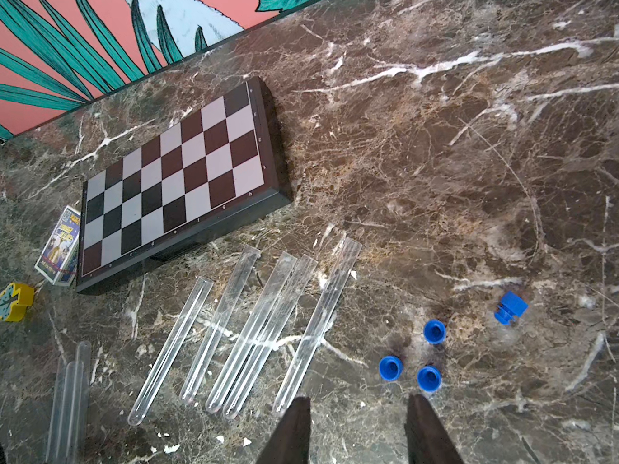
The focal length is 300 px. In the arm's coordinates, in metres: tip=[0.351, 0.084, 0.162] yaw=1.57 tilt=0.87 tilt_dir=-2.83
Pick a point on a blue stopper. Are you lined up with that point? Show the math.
Blue stopper: at (428, 374)
Going straight down, the gripper lands at: (424, 380)
Gap right in the image ≈ 0.005 m
Gap up in the image ≈ 0.005 m
Image right, in the arm's axes = (cos(yaw), sin(yaw)) = (cos(1.57), sin(1.57)) = (0.001, 1.000)
Image up, in the arm's axes = (-sin(yaw), cos(yaw)) = (-1.000, 0.001)
Move = gap right * image right + gap up * image up = 0.005 * (0.001, 1.000) + 0.005 * (-1.000, 0.001) = (-0.005, 0.005) m
Goal = tip + move = (0.351, 0.084) + (-0.005, 0.005) = (0.346, 0.089) m
Distance to move = sqrt((-0.005)^2 + 0.005^2) = 0.007 m
Lined up (within 0.02 m)? 0.007 < 0.02, so yes
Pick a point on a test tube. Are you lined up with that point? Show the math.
Test tube: at (202, 288)
Going straight down, the gripper lands at: (424, 380)
Gap right in the image ≈ -0.226 m
Gap up in the image ≈ 0.079 m
Image right, in the arm's axes = (cos(yaw), sin(yaw)) = (cos(1.57), sin(1.57)) = (0.001, 1.000)
Image up, in the arm's axes = (-sin(yaw), cos(yaw)) = (-1.000, 0.001)
Move = gap right * image right + gap up * image up = -0.226 * (0.001, 1.000) + 0.079 * (-1.000, 0.001) = (-0.079, -0.226) m
Goal = tip + move = (0.351, 0.084) + (-0.079, -0.226) = (0.272, -0.142) m
Distance to move = sqrt((-0.079)^2 + (-0.226)^2) = 0.239 m
Lined up (within 0.02 m)? 0.239 >= 0.02, so no
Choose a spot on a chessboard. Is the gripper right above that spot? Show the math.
Chessboard: at (202, 180)
Going straight down, the gripper lands at: (424, 380)
Gap right in the image ≈ -0.214 m
Gap up in the image ≈ 0.179 m
Image right, in the arm's axes = (cos(yaw), sin(yaw)) = (cos(1.57), sin(1.57)) = (0.001, 1.000)
Image up, in the arm's axes = (-sin(yaw), cos(yaw)) = (-1.000, 0.001)
Move = gap right * image right + gap up * image up = -0.214 * (0.001, 1.000) + 0.179 * (-1.000, 0.001) = (-0.179, -0.214) m
Goal = tip + move = (0.351, 0.084) + (-0.179, -0.214) = (0.172, -0.130) m
Distance to move = sqrt((-0.179)^2 + (-0.214)^2) = 0.279 m
Lined up (within 0.02 m)? 0.279 >= 0.02, so no
